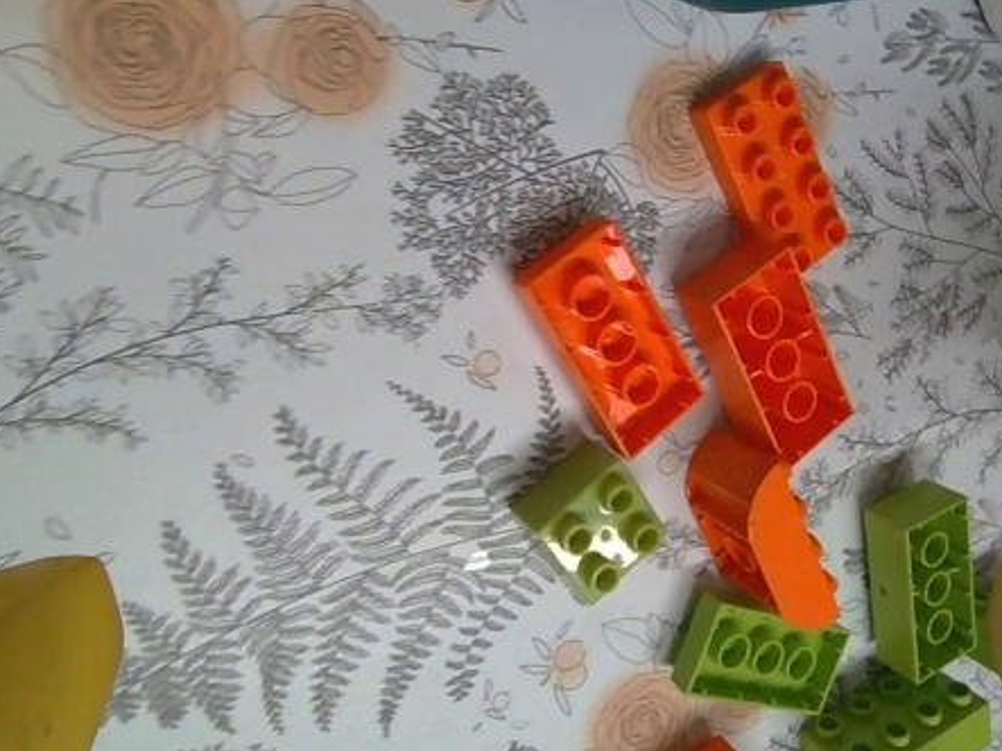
Q: I want to know how far the lime green studded plastic brick at (586,510) is from the camera.
A: 24.2 cm
Q: Would the lime green studded plastic brick at (586,510) go between two walls 4 cm apart?
A: yes
Q: Tell me the distance from the camera to the orange brick at (586,288).
A: 24.5 cm
